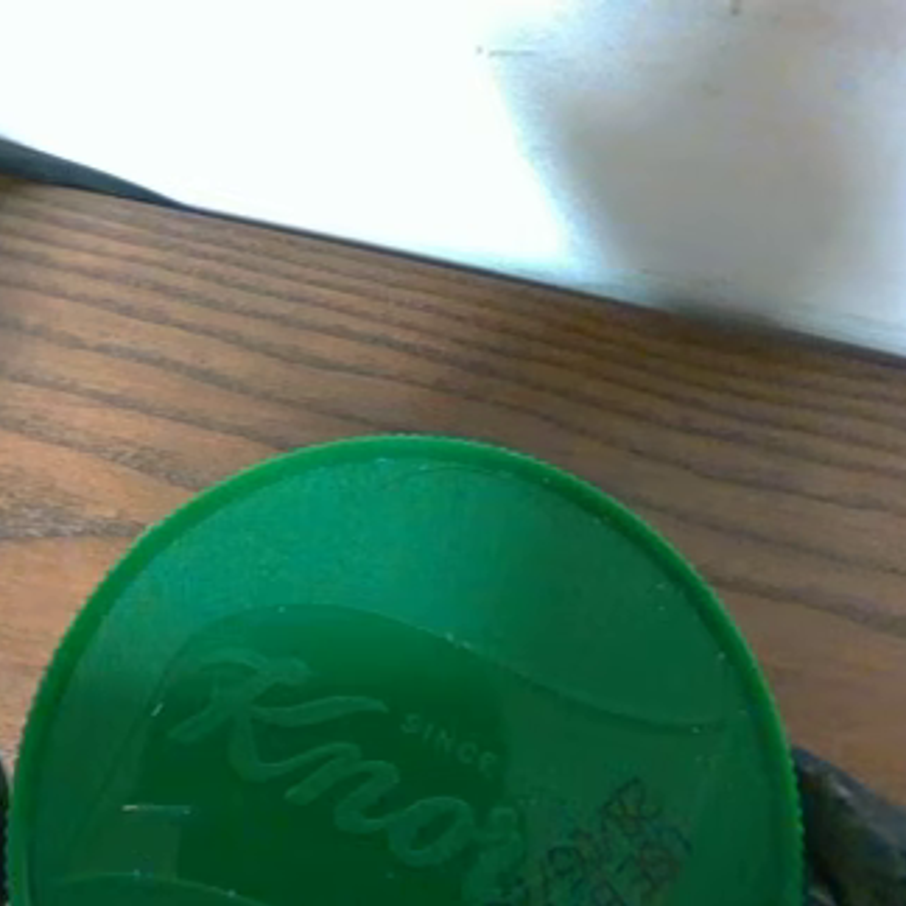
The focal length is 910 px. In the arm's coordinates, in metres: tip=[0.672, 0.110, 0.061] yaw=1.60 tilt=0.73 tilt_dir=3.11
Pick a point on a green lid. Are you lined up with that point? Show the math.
Green lid: at (406, 697)
Spot straight below the gripper: (367, 832)
Offset right in the image ≈ 0.001 m
Offset up in the image ≈ 0.012 m
Image right, in the arm's axes = (cos(yaw), sin(yaw)) = (cos(1.60), sin(1.60)) = (-0.029, 1.000)
Image up, in the arm's axes = (-sin(yaw), cos(yaw)) = (-1.000, -0.029)
Move = offset right · image right + offset up · image up = 0.001 · (-0.029, 1.000) + 0.012 · (-1.000, -0.029) = (-0.012, 0.001) m
New position = tip + move = (0.672, 0.110) + (-0.012, 0.001) = (0.660, 0.111) m
Length of the move = √((-0.012)² + 0.001²) = 0.012 m
Lined up (within 0.02 m)? 0.012 < 0.02, so yes
